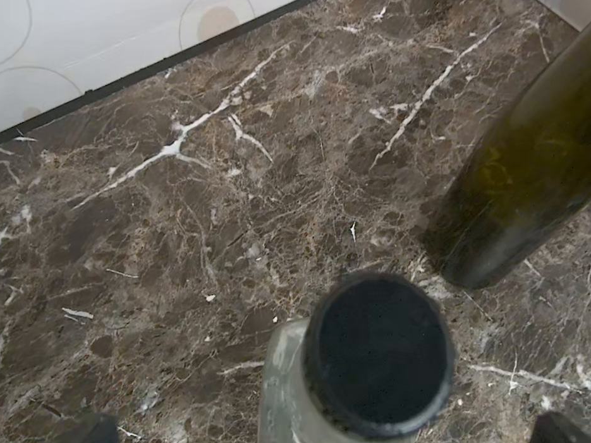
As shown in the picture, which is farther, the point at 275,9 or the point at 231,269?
the point at 275,9

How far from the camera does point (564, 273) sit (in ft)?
1.217

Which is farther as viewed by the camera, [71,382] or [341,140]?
[341,140]

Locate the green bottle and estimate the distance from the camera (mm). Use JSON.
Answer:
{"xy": [575, 114], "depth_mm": 198}

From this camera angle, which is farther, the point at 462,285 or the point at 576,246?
the point at 576,246

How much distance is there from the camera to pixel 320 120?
0.441 m

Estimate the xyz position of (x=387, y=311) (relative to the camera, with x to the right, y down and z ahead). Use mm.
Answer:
(18, 16, 81)

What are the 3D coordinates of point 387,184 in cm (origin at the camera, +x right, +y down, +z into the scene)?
(9.1, -3.4, 40.9)

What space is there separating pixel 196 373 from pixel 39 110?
1.050 ft

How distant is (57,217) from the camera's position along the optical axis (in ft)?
1.284

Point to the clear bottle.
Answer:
(337, 408)

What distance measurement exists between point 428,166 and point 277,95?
0.176 metres

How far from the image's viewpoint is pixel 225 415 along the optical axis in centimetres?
32.4

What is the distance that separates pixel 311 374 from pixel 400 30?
50.5cm

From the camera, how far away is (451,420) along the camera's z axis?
322 millimetres

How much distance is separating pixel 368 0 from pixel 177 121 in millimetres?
284

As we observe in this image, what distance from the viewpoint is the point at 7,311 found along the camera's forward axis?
35.6 centimetres

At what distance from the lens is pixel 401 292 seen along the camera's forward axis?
0.272ft

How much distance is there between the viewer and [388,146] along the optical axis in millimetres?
427
